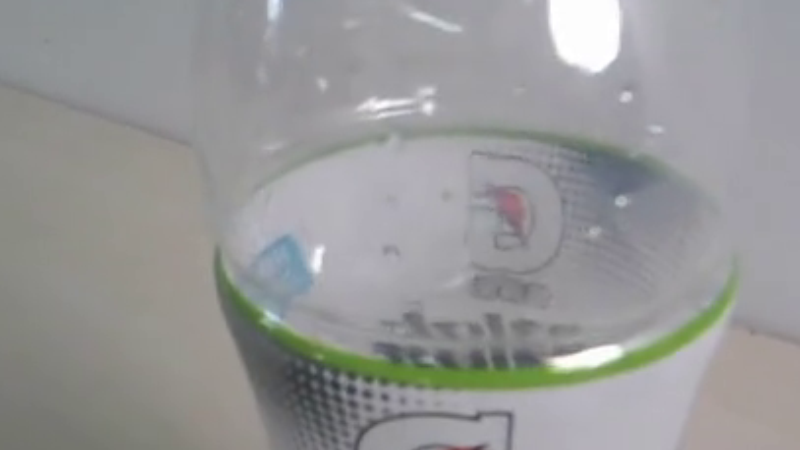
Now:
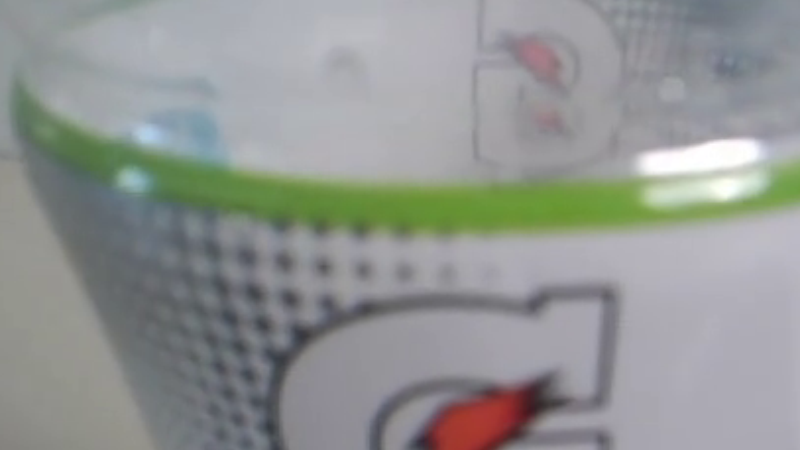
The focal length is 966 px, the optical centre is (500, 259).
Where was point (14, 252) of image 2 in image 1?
[138, 202]
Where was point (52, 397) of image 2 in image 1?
[171, 335]
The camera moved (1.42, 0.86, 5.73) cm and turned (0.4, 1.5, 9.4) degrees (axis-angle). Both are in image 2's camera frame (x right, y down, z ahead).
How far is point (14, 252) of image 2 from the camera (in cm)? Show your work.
Match in image 1: (138, 202)
Lens distortion: small
Without the rotation = (138, 202) rotated by (-0.4, -1.5, -9.4) degrees = (105, 271)
Parallax in x = 105 − 14 = 91 px
Pixels from centre = 105 − 500 = -395 px
Depth = (focal length × move right − pixels from centre × move ahead) ÷ parallax = (966 × 1.42 − (-395) × 5.73) ÷ 91 = (1371.72 − (-2263.35)) ÷ 91 = 3635.07 ÷ 91 = 39.9 cm
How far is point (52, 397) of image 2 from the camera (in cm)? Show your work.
Match in image 1: (171, 335)
Lens distortion: small
Without the rotation = (171, 335) rotated by (-0.4, -1.5, -9.4) degrees = (160, 398)
Parallax in x = 160 − 52 = 108 px
Pixels from centre = 160 − 500 = -340 px
Depth = (focal length × move right − pixels from centre × move ahead) ÷ parallax = (966 × 1.42 − (-340) × 5.73) ÷ 108 = (1371.72 − (-1948.2)) ÷ 108 = 3319.92 ÷ 108 = 30.7 cm
